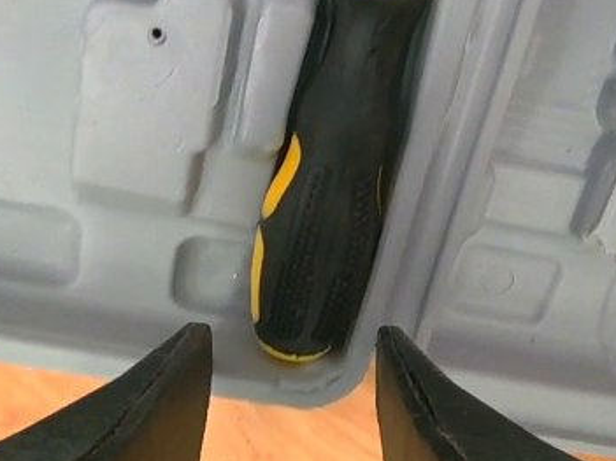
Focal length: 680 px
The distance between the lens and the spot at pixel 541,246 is 0.160 meters.
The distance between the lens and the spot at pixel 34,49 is 0.138 meters.
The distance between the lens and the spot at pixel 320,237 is 0.137 meters.
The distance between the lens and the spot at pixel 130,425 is 0.090 meters.
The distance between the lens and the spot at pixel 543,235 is 0.159 meters.
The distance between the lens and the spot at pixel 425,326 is 0.151 meters.
